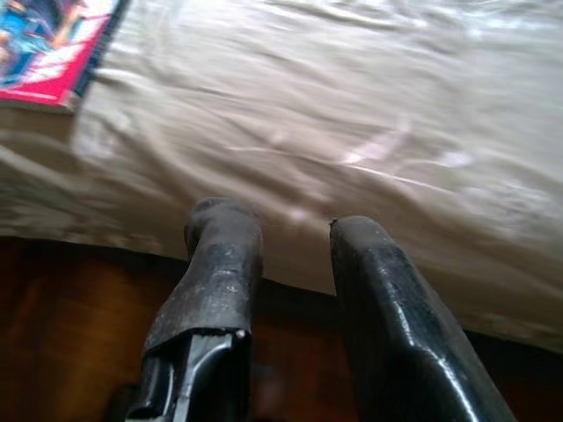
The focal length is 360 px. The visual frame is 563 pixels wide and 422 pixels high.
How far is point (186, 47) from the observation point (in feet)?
1.032

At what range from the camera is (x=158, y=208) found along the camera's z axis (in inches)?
13.00

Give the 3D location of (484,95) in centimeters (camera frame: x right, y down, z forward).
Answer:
(19.5, -10.8, 33.5)

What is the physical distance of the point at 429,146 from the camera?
306mm

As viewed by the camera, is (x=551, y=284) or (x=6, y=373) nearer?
(x=551, y=284)

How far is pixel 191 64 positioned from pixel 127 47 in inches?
2.19

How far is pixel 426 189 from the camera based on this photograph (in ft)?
0.974

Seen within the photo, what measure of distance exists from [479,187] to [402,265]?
27.4cm

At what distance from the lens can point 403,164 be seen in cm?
29.8

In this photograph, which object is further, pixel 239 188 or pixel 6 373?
pixel 6 373

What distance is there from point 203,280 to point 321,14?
360 mm

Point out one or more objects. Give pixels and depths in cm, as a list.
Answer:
- book (54,44): 29.1 cm

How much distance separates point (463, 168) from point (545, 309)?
0.588ft

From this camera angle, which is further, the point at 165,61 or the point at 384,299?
the point at 165,61

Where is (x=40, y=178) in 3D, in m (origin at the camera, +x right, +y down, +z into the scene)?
(-0.226, -0.027, 0.329)

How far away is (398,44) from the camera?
34.9cm

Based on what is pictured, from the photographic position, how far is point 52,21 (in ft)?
0.981

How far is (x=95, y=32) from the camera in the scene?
0.301 meters
